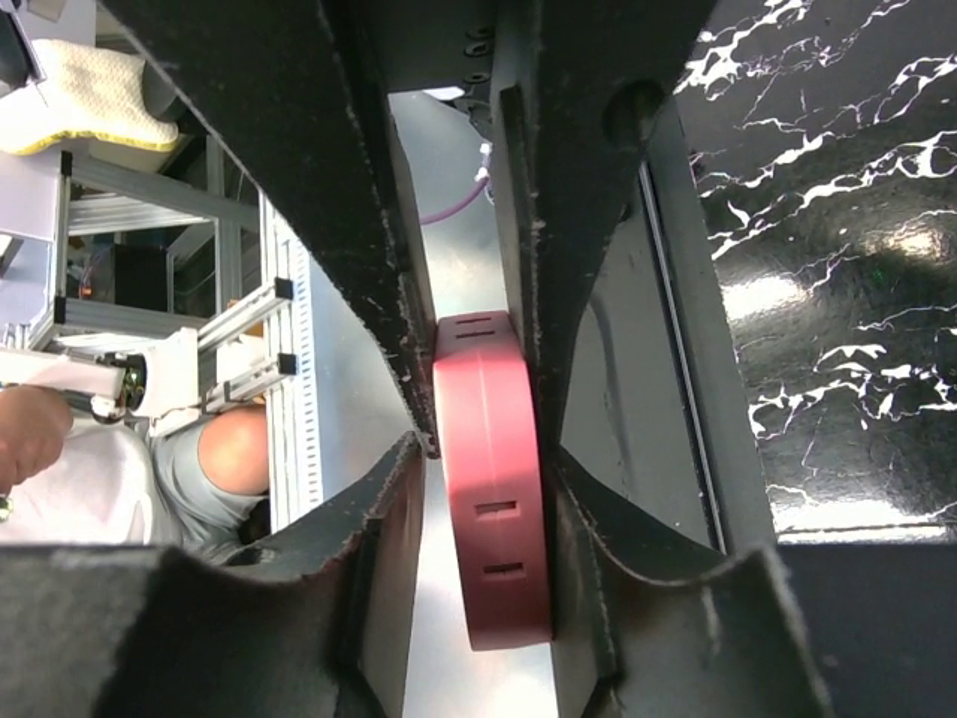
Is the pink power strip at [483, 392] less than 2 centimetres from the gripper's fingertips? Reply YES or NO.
NO
